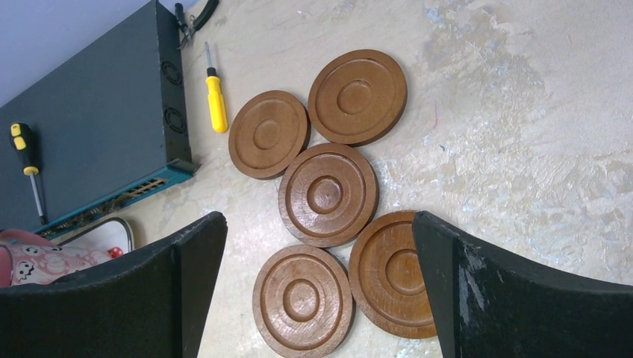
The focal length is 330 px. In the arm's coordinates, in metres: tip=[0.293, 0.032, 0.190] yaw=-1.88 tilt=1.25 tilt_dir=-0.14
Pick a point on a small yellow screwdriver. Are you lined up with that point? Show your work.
Small yellow screwdriver: at (216, 98)
Going straight down, the gripper lands at: (404, 252)
Offset right in the picture ≈ -0.221 m
Offset up in the picture ≈ 0.205 m
Picture right, in the arm's axes = (cos(yaw), sin(yaw)) = (cos(-1.88), sin(-1.88)) = (-0.304, -0.953)
Picture up, in the arm's axes = (-sin(yaw), cos(yaw)) = (0.953, -0.304)
Move = offset right * picture right + offset up * picture up = -0.221 * (-0.304, -0.953) + 0.205 * (0.953, -0.304) = (0.263, 0.148) m
Target = tip + move = (0.293, 0.032) + (0.263, 0.148) = (0.556, 0.180) m
Length of the move = sqrt(0.263^2 + 0.148^2) = 0.302 m
Lined up (within 0.02 m)? 0.302 >= 0.02, so no
